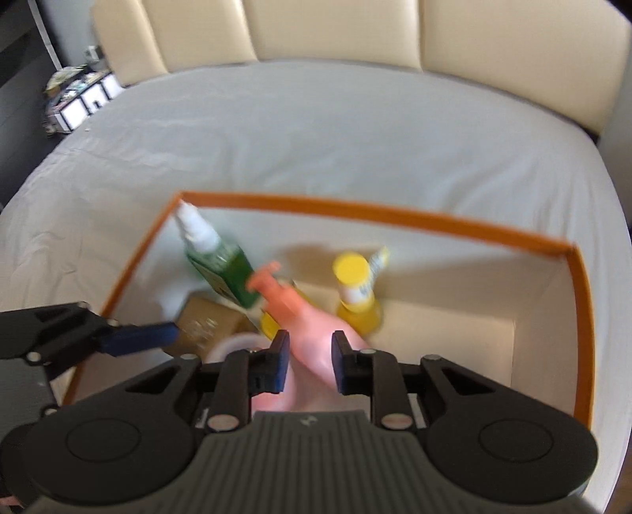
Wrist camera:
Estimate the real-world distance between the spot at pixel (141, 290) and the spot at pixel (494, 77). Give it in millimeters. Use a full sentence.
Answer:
Going straight from the spot at pixel (141, 290) to the spot at pixel (494, 77) covers 638 mm.
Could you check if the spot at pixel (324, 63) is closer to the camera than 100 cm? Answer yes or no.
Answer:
yes
